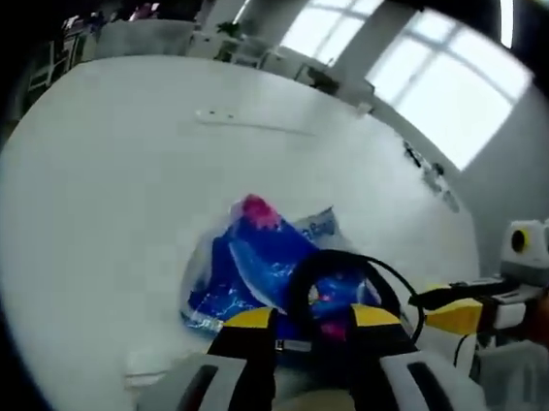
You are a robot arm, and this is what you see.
Give an estimate of the distance between the spot at pixel 347,163 and the thin strip at 256,125. Reply in plain English.
Answer:
I get 19.8 centimeters.
Taking depth into account, what's the distance between the spot at pixel 324,44 and the blue plastic packet at 252,263? Reply in plain English.
Answer:
Looks like 373.0 centimeters.
How far does the thin strip at 256,125 lie from the point of view of this shot? Reply in plain English.
Answer:
The thin strip at 256,125 sits about 34.9 centimeters away.
Tell me the distance from the viewpoint to the spot at pixel 300,95. Reply in plain English.
Answer:
69.8 centimeters.
Give the range difference of the spot at pixel 410,127 relative to the blue plastic packet at 252,263. Reply in plain English.
Answer:
By about 178.0 centimeters.
I'd like the distance from the camera to the spot at pixel 355,63. Reply in plain English.
Answer:
It's about 226.3 centimeters away.
Depth comparison between the spot at pixel 324,44 and the spot at pixel 156,180: which is farther? Reply in plain English.
Answer:
The spot at pixel 324,44 sits farther back.
depth from camera for the spot at pixel 211,55
Reply in plain English.
Answer:
221.9 centimeters.
